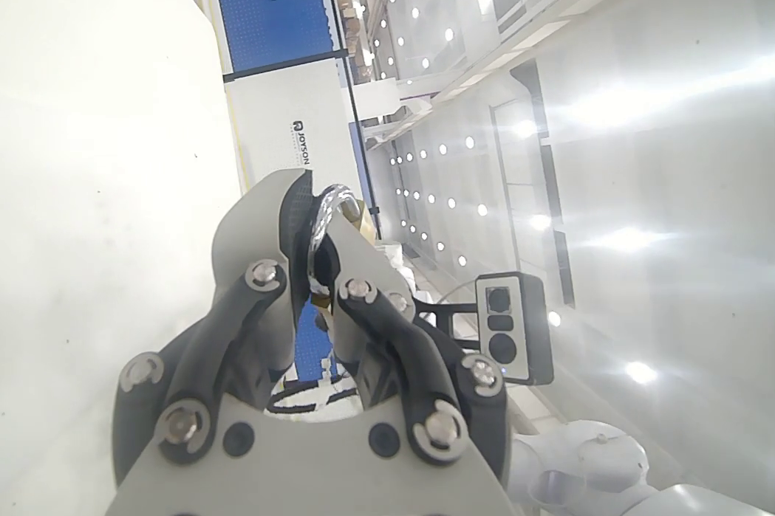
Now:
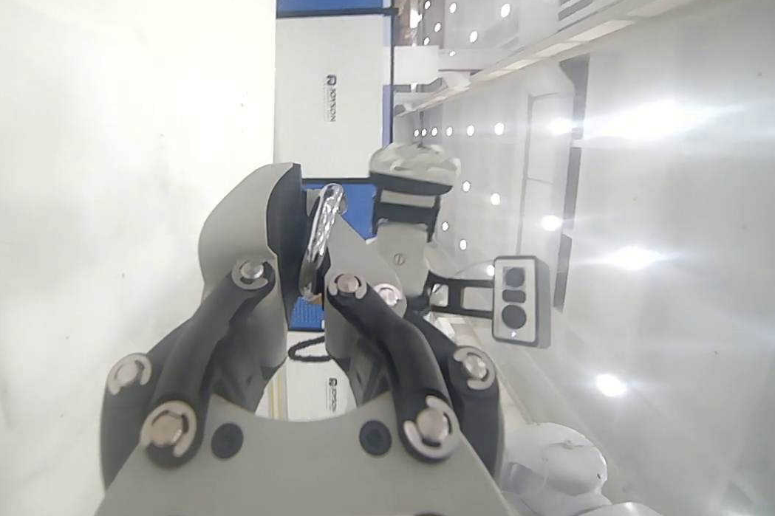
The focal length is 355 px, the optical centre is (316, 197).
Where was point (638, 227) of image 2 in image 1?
[624, 209]
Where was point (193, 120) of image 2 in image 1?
[137, 175]
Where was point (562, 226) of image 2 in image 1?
[552, 223]
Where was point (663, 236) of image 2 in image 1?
[650, 212]
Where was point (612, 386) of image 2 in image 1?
[643, 373]
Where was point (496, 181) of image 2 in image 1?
[479, 192]
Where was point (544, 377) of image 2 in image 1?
[574, 380]
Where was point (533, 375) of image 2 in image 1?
[563, 380]
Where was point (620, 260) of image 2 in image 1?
[616, 245]
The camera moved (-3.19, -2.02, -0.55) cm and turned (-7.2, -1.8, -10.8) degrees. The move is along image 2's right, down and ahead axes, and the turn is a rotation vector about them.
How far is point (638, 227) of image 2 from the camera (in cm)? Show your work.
Match in image 1: (624, 209)
Lens distortion: too large to triangulate
Depth by eye ~ 320.4 cm
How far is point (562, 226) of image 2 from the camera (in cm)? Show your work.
Match in image 1: (552, 223)
Lens distortion: small
Without the rotation = (552, 223) rotated by (7.2, 1.8, 10.8) degrees = (561, 224)
Shift in y = 224 - 226 = -2 px, too small to triangulate
Depth by eye ~ 424.6 cm
